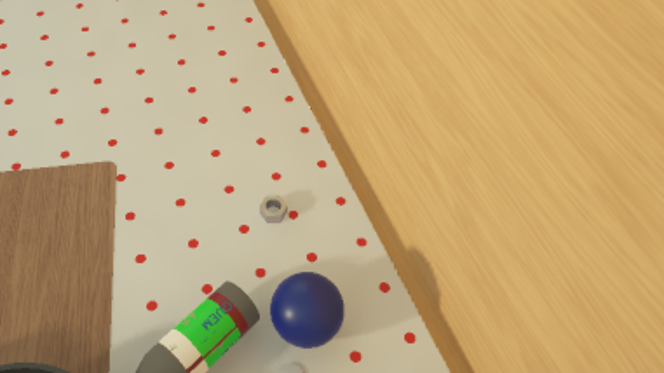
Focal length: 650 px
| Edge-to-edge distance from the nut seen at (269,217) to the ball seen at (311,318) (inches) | 3.4 inches |
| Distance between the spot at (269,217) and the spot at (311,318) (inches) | 5.8 inches |
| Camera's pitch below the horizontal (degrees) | 53 deg |
